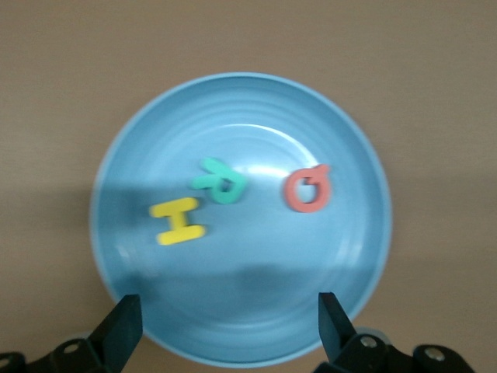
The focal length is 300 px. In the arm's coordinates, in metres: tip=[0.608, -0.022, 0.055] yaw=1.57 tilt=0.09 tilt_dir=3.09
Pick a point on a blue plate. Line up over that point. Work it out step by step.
Blue plate: pixel (228, 287)
Going straight down, the gripper lands at: (234, 267)
Gap right in the image ≈ -0.004 m
Gap up in the image ≈ -0.015 m
Image right, in the arm's axes = (cos(yaw), sin(yaw)) = (cos(1.57), sin(1.57)) = (0.001, 1.000)
Image up, in the arm's axes = (-sin(yaw), cos(yaw)) = (-1.000, 0.001)
Move = gap right × image right + gap up × image up = -0.004 × (0.001, 1.000) + (-0.015) × (-1.000, 0.001) = (0.015, -0.004) m
Target = tip + move = (0.608, -0.022) + (0.015, -0.004) = (0.623, -0.026) m
Length of the move = √(0.015² + (-0.004)²) = 0.016 m
Lined up already (within 0.02 m)? 0.016 < 0.02, so yes
